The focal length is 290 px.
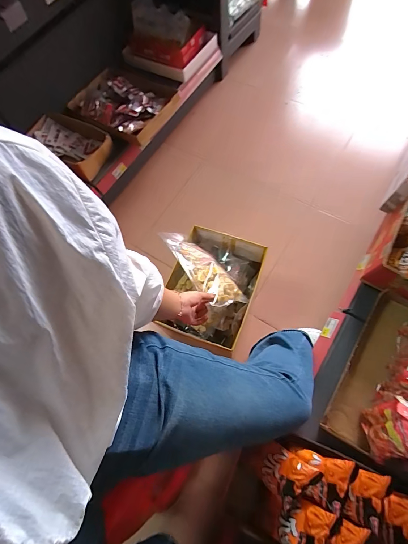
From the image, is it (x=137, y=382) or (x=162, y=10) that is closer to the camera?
(x=137, y=382)

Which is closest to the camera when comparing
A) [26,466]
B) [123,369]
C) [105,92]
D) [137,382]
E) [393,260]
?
[26,466]

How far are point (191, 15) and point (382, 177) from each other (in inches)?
39.38

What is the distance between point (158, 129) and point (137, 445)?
104.6 centimetres

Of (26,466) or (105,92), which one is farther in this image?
(105,92)

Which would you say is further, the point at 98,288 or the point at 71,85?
the point at 71,85

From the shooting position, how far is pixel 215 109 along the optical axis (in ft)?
4.249

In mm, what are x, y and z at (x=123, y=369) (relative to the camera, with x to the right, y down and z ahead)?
(-74, 91, 267)

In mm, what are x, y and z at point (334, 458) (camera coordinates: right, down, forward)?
(265, 381, 587)

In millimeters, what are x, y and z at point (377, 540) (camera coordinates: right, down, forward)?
(316, 490, 525)

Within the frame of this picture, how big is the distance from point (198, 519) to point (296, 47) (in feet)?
6.766

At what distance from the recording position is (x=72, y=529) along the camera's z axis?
0.772ft

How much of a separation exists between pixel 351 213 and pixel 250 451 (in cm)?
96.3

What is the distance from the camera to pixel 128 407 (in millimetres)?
364

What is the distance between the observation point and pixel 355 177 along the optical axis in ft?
3.833

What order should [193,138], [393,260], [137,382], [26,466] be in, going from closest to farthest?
[26,466]
[137,382]
[393,260]
[193,138]

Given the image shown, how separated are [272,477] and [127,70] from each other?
4.603 feet

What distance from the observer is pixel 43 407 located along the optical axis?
22.8 cm

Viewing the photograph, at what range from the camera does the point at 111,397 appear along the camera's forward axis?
10.58 inches

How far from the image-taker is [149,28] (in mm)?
1118

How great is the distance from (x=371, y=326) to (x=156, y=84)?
1131 mm

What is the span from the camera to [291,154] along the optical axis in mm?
1208

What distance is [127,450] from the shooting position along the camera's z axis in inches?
13.89
